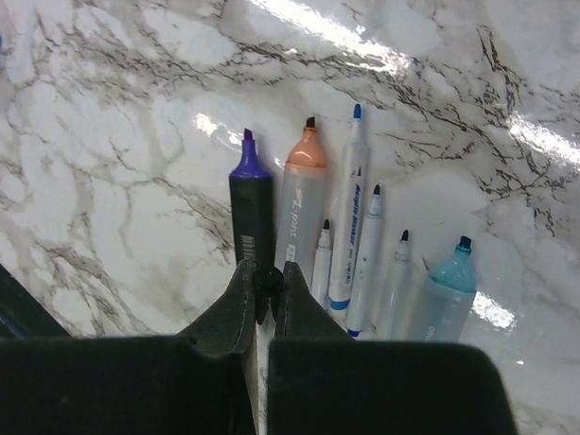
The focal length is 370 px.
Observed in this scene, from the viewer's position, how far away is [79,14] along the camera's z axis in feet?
0.858

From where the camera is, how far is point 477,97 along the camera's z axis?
0.170m

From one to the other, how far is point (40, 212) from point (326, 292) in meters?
0.273

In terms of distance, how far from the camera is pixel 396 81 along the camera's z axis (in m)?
0.183

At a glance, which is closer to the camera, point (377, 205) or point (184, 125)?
point (377, 205)

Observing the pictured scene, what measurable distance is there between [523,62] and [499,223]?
72 millimetres

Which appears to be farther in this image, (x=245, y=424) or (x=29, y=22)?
(x=29, y=22)

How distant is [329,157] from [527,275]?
11.3cm

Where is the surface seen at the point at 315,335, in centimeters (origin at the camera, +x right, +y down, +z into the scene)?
(0.5, 2.5, 7.8)

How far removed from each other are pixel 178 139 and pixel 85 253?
14.5cm

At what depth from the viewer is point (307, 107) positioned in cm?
20.5

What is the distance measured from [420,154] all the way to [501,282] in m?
0.074

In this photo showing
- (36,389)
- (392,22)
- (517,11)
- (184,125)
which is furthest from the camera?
(184,125)

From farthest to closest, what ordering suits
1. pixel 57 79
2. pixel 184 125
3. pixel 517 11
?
1. pixel 57 79
2. pixel 184 125
3. pixel 517 11

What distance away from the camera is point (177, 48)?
0.233 m

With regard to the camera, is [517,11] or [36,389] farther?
[517,11]

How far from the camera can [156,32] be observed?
237 mm

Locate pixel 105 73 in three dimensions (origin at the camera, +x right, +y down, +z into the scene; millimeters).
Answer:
(-131, -103, 262)

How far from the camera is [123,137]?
0.876 feet

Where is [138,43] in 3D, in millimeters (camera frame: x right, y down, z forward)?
(-100, -115, 244)

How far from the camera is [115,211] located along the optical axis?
0.286 metres

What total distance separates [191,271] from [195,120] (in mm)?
105

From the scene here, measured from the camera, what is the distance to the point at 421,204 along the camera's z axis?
0.623 ft
